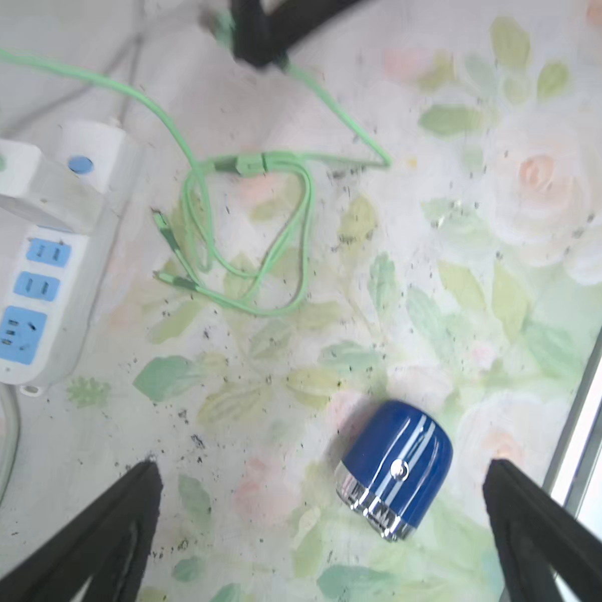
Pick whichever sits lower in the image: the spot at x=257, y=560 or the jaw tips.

the spot at x=257, y=560

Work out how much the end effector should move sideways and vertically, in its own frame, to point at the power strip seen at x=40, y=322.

left by 8.0 inches, then down by 1.5 inches

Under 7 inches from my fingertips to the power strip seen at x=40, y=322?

no

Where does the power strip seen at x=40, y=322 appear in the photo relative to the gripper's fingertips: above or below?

above

